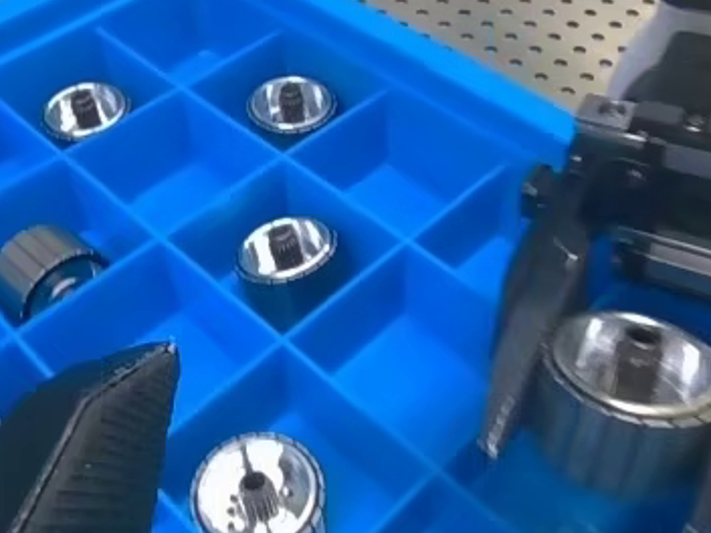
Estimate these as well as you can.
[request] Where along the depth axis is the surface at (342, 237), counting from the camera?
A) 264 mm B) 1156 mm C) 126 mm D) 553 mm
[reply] A) 264 mm
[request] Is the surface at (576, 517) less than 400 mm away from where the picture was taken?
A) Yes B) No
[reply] A) Yes
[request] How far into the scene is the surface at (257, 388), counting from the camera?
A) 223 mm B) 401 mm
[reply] A) 223 mm
